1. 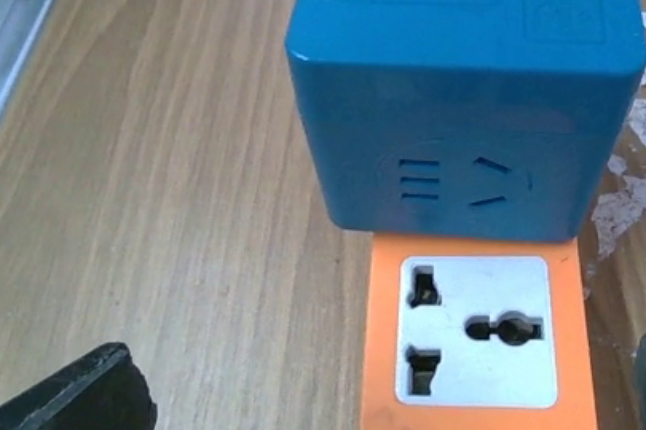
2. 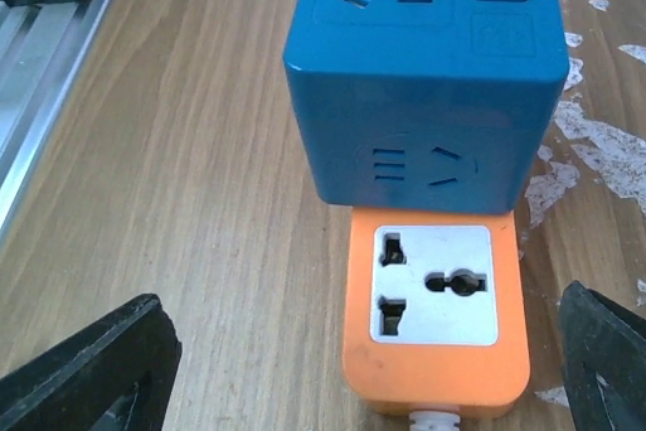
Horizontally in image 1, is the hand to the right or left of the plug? left
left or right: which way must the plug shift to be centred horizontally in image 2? left
